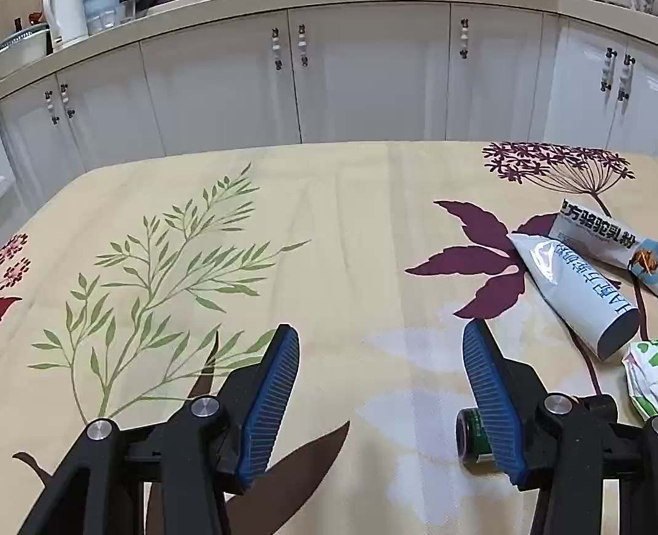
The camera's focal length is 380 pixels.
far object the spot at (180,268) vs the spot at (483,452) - The spot at (180,268).
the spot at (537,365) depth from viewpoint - 16 centimetres.
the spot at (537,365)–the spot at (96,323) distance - 26 centimetres.
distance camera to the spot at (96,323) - 22 centimetres.
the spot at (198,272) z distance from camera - 25 centimetres.
